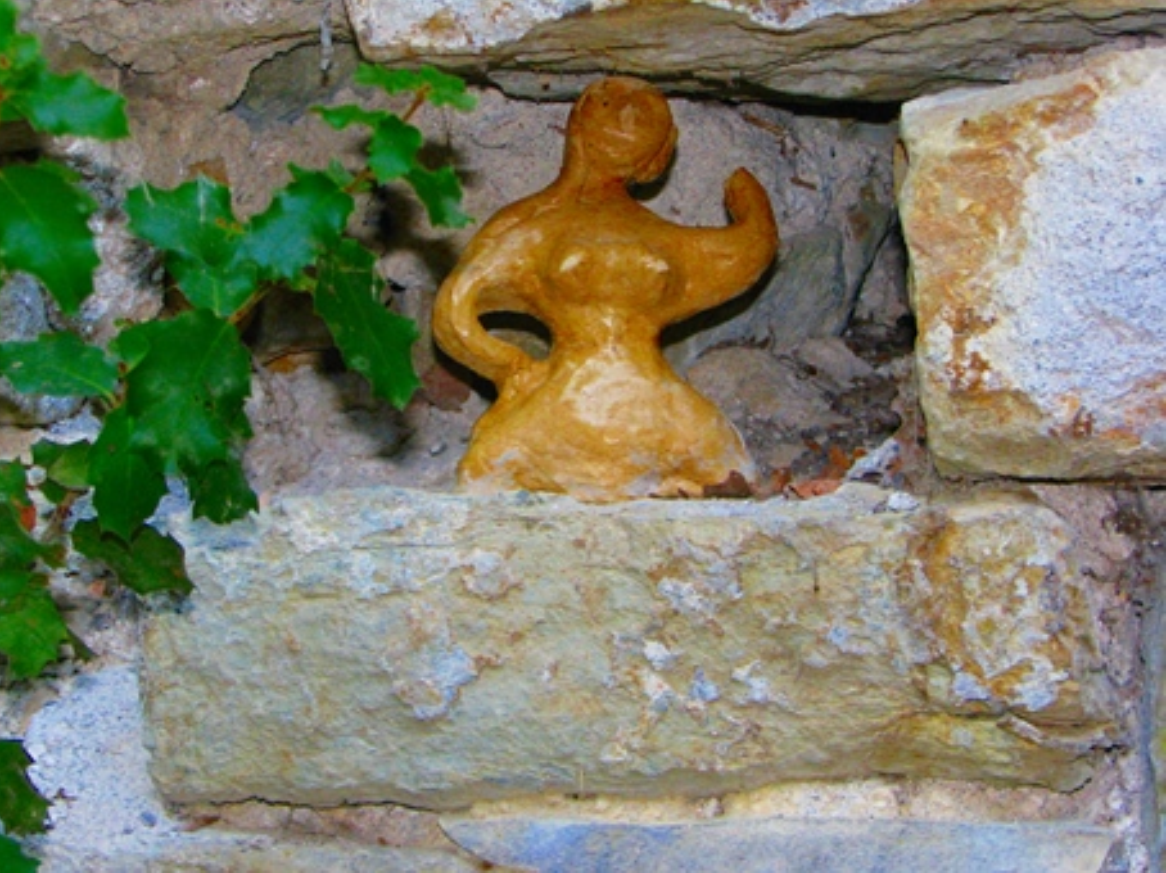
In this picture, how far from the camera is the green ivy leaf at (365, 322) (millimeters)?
The z-distance from the camera to the green ivy leaf at (365, 322) is 1006 millimetres.
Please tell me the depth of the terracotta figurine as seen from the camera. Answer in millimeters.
From the look of it, the terracotta figurine is 1136 millimetres from the camera.
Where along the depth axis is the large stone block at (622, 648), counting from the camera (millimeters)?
Looking through the camera, the large stone block at (622, 648) is about 1085 millimetres away.
